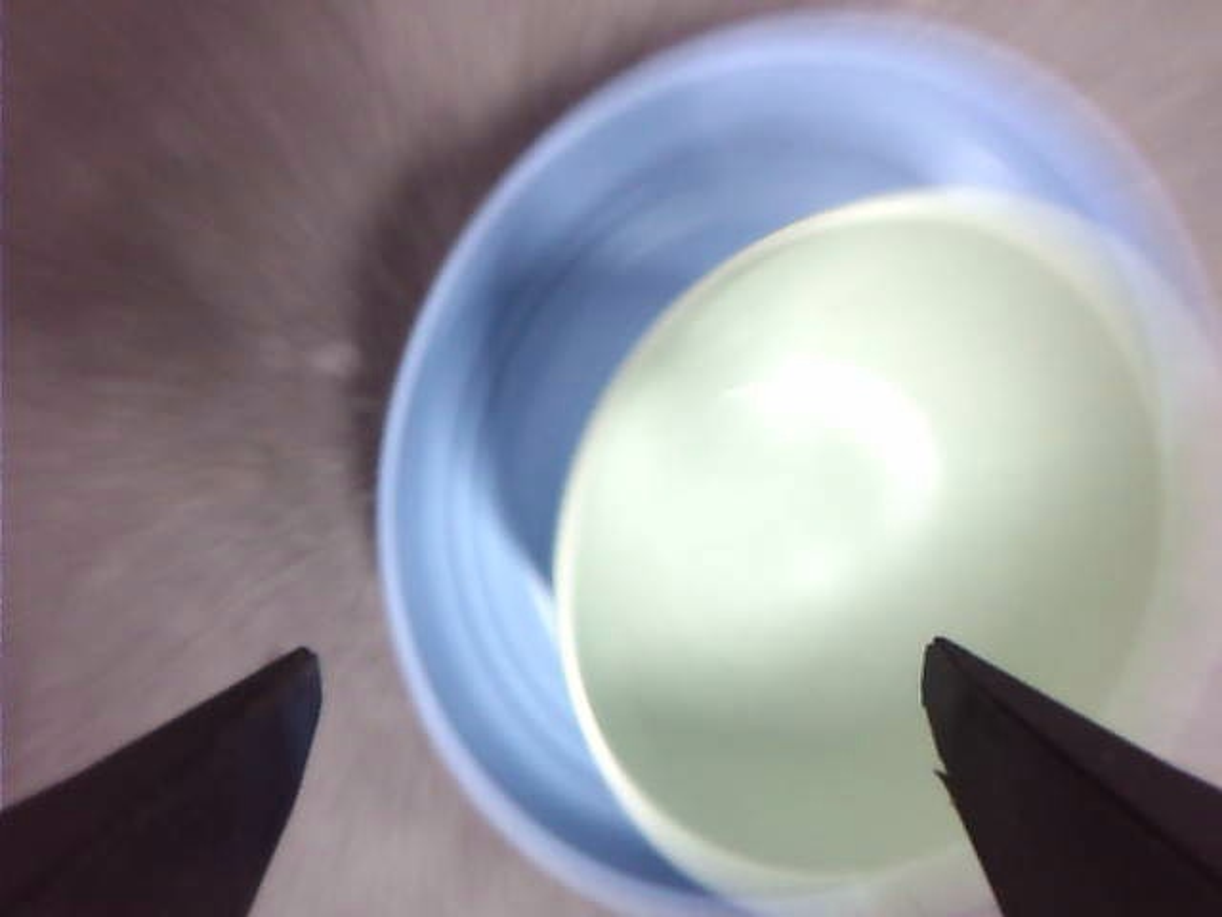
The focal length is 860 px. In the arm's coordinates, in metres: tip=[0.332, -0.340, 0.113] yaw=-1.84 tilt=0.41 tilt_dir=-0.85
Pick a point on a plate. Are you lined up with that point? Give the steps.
Plate: pixel (461, 497)
Going straight down, the gripper lands at: (580, 611)
Gap right in the picture: about -0.021 m
Gap up in the picture: about 0.019 m
Picture right, in the arm's axes = (cos(yaw), sin(yaw)) = (cos(-1.84), sin(-1.84)) = (-0.266, -0.964)
Picture up, in the arm's axes = (-sin(yaw), cos(yaw)) = (0.964, -0.266)
Move = gap right * picture right + gap up * picture up = -0.021 * (-0.266, -0.964) + 0.019 * (0.964, -0.266) = (0.024, 0.015) m
Target = tip + move = (0.332, -0.340) + (0.024, 0.015) = (0.356, -0.325) m
Distance to move = sqrt(0.024^2 + 0.015^2) = 0.028 m
Lined up (within 0.02 m)? 0.028 >= 0.02, so no
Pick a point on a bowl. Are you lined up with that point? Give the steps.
Bowl: pixel (860, 537)
Going straight down, the gripper lands at: (580, 611)
Gap right in the picture: about 0.081 m
Gap up in the picture: about 0.007 m
Picture right, in the arm's axes = (cos(yaw), sin(yaw)) = (cos(-1.84), sin(-1.84)) = (-0.266, -0.964)
Picture up, in the arm's axes = (-sin(yaw), cos(yaw)) = (0.964, -0.266)
Move = gap right * picture right + gap up * picture up = 0.081 * (-0.266, -0.964) + 0.007 * (0.964, -0.266) = (-0.015, -0.080) m
Target = tip + move = (0.332, -0.340) + (-0.015, -0.080) = (0.317, -0.420) m
Distance to move = sqrt((-0.015)^2 + (-0.080)^2) = 0.081 m
Lined up (within 0.02 m)? 0.081 >= 0.02, so no
